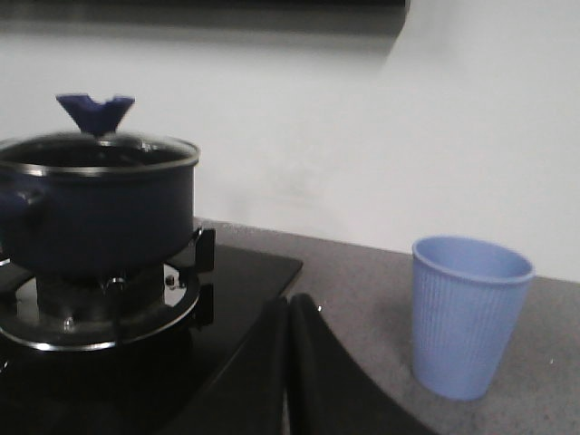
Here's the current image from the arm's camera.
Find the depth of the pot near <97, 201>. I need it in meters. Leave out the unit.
0.320

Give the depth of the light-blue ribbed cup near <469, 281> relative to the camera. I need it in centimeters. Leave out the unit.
29.1

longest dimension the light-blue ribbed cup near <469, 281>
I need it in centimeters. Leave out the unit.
11.8

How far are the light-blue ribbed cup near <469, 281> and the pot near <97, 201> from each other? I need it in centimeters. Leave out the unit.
26.2

